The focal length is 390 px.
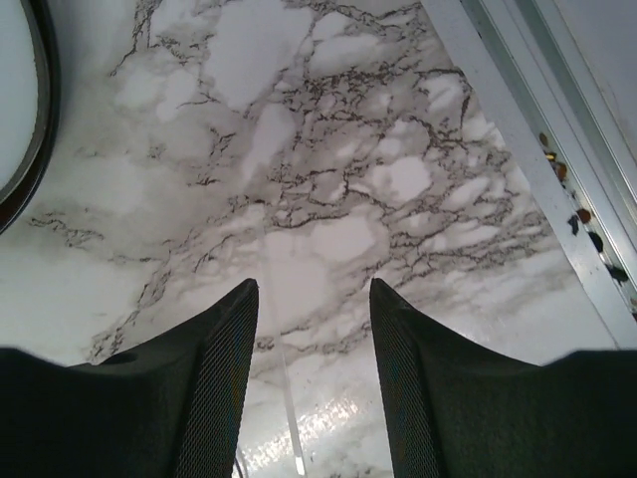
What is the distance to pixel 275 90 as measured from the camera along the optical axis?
0.19m

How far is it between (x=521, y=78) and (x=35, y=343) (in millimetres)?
299

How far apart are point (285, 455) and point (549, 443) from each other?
225 mm

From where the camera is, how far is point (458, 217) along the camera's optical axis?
0.20m

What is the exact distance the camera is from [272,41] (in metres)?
0.18

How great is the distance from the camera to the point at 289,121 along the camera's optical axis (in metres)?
0.19

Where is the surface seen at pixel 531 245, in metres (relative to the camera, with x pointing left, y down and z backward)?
(-0.111, 0.002, -0.203)

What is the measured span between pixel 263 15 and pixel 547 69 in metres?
0.14

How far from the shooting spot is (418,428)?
79 mm

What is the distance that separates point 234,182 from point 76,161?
82mm

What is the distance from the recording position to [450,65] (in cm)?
18.6

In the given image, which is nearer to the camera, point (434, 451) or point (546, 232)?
point (434, 451)

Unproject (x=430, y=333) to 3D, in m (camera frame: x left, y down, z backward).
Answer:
(-0.026, 0.022, -0.093)

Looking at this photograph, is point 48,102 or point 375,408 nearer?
point 48,102

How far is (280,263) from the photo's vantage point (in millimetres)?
208

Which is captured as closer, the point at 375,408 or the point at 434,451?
the point at 434,451

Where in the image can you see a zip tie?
(290, 399)

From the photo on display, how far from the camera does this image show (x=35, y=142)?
17.0 centimetres
